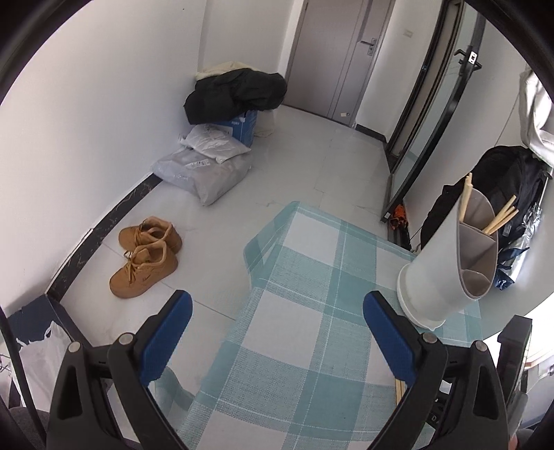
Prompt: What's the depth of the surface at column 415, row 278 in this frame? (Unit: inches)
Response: Approximately 9.3 inches.

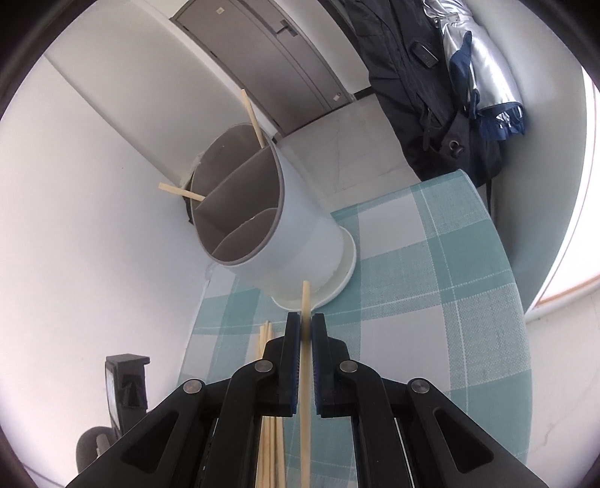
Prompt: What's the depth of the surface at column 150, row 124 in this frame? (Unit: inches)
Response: Approximately 39.7 inches.

